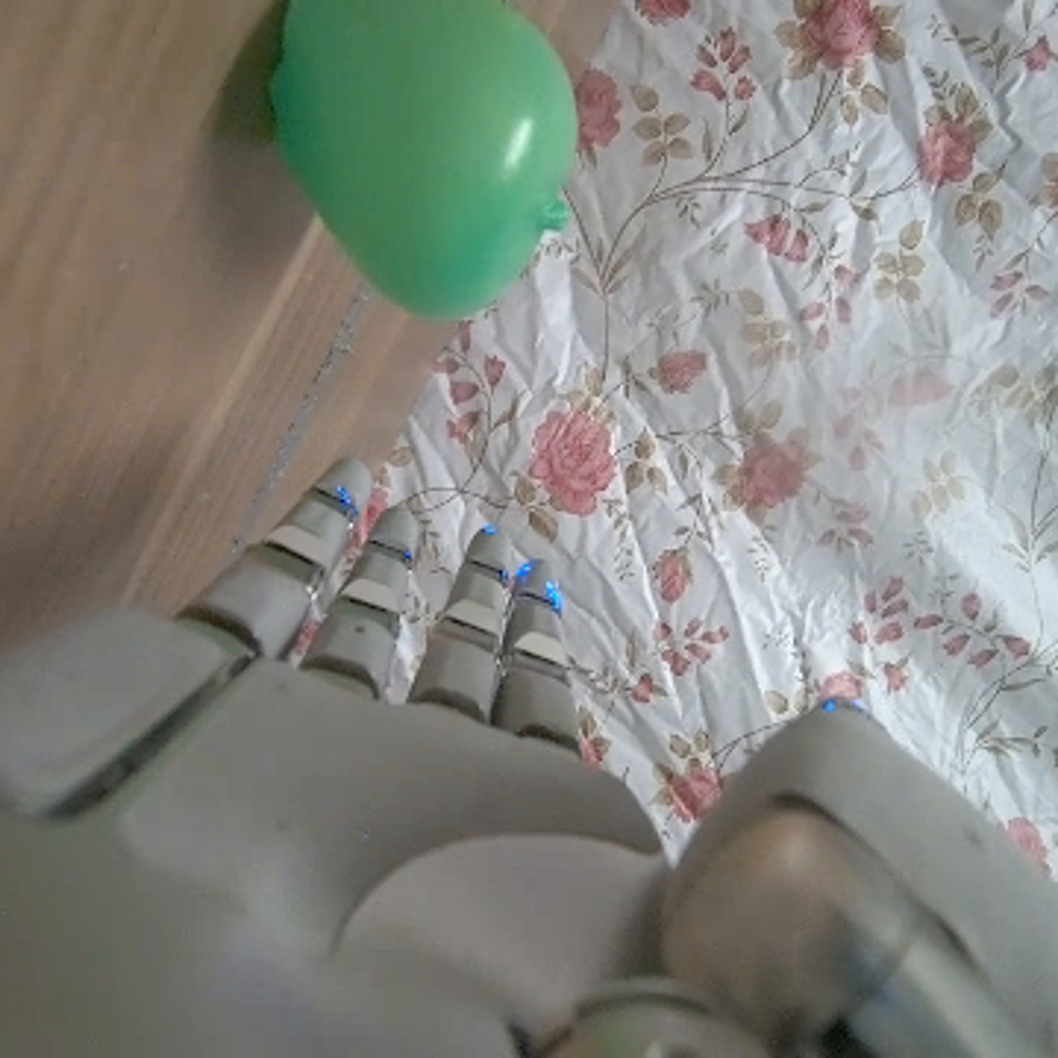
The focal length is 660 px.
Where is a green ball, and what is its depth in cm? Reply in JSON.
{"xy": [424, 101], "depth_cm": 14.8}
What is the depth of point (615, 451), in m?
0.58
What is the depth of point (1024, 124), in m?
0.54
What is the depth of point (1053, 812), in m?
0.62
